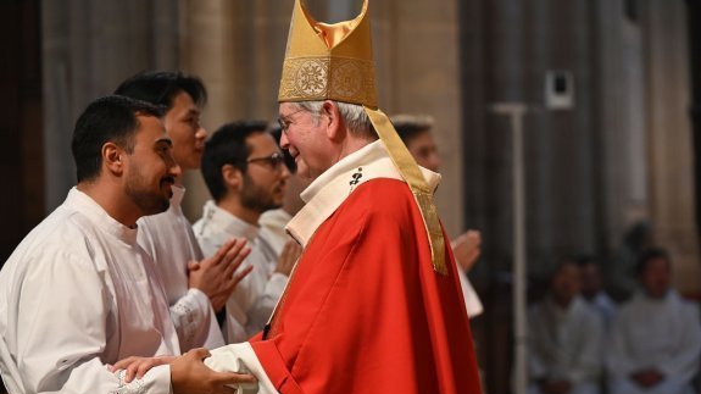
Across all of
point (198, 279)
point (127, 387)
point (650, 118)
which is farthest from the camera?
point (650, 118)

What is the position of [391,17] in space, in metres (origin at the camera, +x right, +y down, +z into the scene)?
(0.23, -0.99, 12.58)

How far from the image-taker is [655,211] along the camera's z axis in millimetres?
24189

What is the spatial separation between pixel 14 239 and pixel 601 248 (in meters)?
6.85

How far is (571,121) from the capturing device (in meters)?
20.3

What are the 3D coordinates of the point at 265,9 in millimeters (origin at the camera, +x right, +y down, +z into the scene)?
(-448, -985, 11892)

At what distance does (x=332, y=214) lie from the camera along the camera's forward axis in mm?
6173

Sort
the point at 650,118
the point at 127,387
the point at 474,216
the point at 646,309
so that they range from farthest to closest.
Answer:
the point at 650,118 > the point at 474,216 > the point at 646,309 > the point at 127,387

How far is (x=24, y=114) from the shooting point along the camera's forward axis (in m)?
16.7

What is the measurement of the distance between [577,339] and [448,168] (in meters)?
4.31

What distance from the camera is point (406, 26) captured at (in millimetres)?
12590

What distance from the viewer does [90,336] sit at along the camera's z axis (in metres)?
5.92

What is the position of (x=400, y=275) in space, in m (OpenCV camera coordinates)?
(0.13, 0.20, 5.90)

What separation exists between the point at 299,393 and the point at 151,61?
579 centimetres

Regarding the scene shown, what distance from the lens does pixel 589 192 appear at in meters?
20.4

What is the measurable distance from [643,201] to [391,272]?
1169 inches

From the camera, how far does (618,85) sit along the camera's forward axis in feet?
85.8

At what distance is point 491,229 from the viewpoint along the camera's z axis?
19891mm

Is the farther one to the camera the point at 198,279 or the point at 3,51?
the point at 3,51

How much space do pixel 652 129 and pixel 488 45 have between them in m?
4.82

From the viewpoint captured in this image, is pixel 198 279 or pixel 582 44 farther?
pixel 582 44

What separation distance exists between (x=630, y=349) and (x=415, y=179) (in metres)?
10.6
